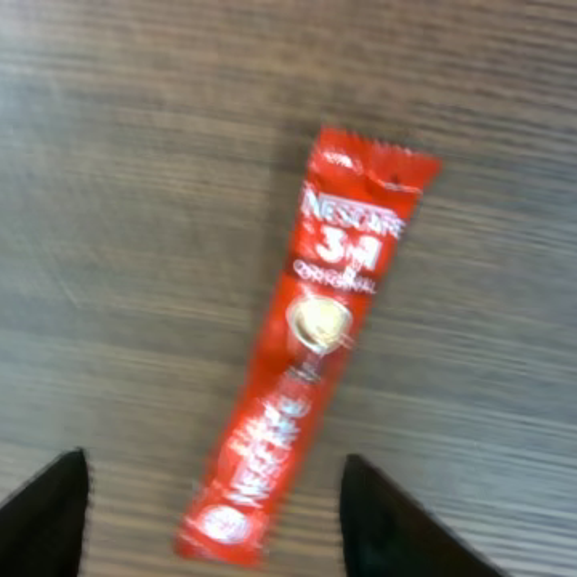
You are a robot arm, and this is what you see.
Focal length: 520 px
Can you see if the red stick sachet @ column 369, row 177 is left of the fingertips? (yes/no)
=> no
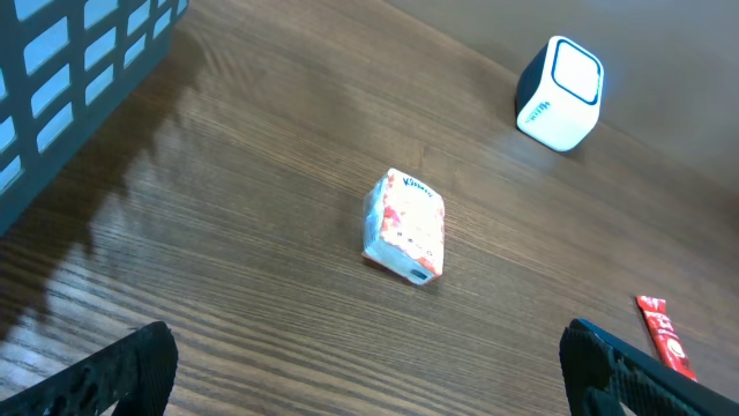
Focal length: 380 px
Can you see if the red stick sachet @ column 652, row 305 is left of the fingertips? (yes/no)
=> no
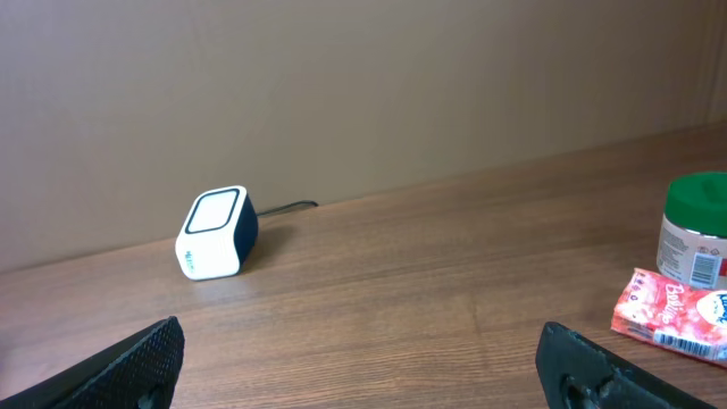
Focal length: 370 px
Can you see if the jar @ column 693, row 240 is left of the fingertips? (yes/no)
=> no
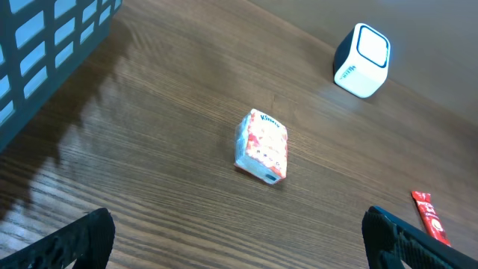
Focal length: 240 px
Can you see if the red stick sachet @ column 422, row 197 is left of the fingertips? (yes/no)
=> no
